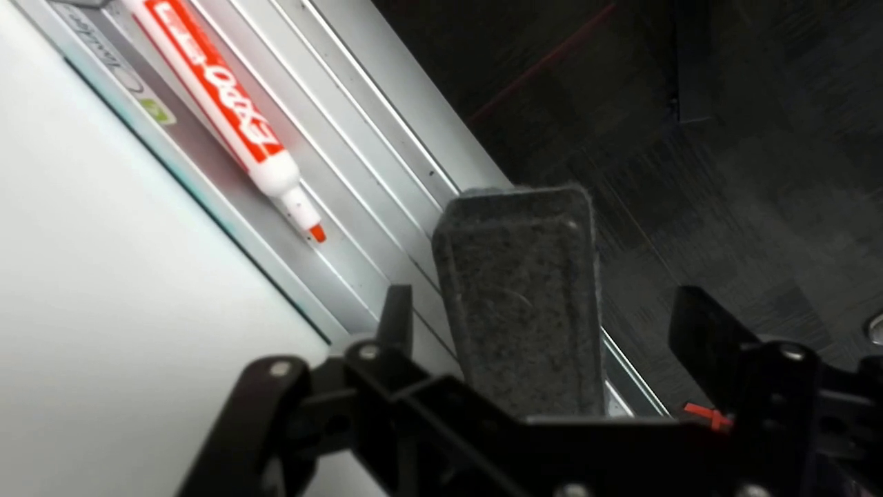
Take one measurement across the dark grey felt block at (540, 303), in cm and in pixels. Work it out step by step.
Actual size ≈ 5.2 cm
Endpoints: (445, 308), (598, 300)
Size in the image = √((598 - 445)² + (308 - 300)²) = 153 px
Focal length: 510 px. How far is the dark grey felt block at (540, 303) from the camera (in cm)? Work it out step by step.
Depth = focal length · actual size / size in the image = 510 · 5.2 / 153 = 17.3 cm
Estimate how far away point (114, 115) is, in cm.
17.1
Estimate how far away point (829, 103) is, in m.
1.165
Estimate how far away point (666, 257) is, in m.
1.320
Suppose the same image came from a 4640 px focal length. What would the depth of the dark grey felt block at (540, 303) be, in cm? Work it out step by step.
Depth = focal length · actual size / size in the image = 4640 · 5.2 / 153 = 157.7 cm
